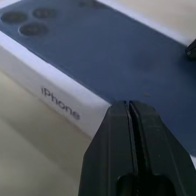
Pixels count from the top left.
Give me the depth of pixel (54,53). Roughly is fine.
approximately 0.13 m
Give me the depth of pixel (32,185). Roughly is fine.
approximately 0.11 m
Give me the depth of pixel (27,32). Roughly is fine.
approximately 0.14 m
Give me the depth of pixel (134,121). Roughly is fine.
approximately 0.08 m
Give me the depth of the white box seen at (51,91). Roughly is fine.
approximately 0.12 m
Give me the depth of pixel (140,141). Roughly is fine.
approximately 0.07 m
